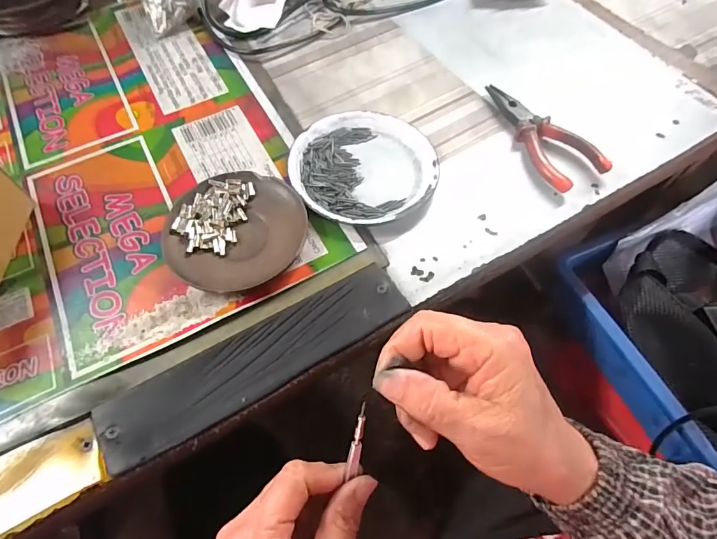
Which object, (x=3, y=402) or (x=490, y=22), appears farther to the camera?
(x=490, y=22)

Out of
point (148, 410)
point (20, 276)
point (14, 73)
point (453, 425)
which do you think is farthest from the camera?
point (14, 73)

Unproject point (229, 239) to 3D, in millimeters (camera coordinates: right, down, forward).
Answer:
(-107, -25, 349)

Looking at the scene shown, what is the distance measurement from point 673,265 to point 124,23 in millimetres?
727

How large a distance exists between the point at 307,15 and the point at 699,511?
1.913 ft

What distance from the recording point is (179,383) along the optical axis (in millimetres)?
294

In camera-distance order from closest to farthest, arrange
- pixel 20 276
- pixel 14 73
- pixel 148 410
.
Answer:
pixel 148 410
pixel 20 276
pixel 14 73

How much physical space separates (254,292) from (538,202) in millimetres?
265

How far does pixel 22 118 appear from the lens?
42.5 cm

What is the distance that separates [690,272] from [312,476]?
20.84 inches

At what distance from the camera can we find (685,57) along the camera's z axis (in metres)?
0.492

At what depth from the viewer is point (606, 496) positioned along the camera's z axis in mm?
210

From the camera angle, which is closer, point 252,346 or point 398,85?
point 252,346

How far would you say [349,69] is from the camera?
1.548ft

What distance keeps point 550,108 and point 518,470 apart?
0.394 metres

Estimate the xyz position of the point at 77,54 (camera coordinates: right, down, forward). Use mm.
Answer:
(-317, -242, 474)

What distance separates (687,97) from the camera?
452 millimetres

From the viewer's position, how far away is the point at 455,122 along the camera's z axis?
1.403 ft

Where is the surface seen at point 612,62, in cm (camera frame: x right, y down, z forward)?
(29.5, -24.0, 48.8)

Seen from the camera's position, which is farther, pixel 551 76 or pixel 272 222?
pixel 551 76

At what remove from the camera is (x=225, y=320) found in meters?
0.320

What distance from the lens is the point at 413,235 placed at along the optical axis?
0.366 metres

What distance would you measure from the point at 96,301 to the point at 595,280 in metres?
0.522
